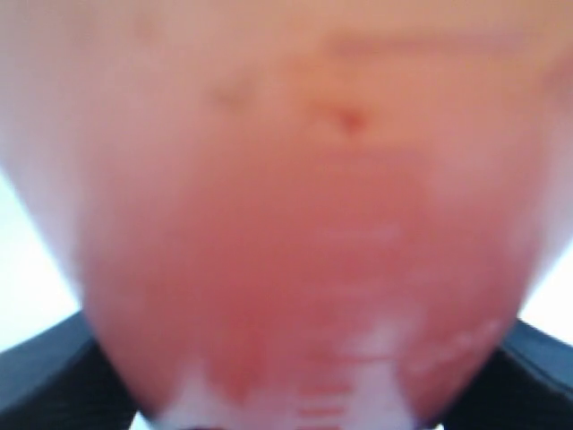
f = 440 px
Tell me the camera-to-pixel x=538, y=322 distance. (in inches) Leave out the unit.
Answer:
9.4
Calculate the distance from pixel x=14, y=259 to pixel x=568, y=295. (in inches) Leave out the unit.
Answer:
13.4
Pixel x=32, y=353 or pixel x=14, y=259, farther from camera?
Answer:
pixel x=14, y=259
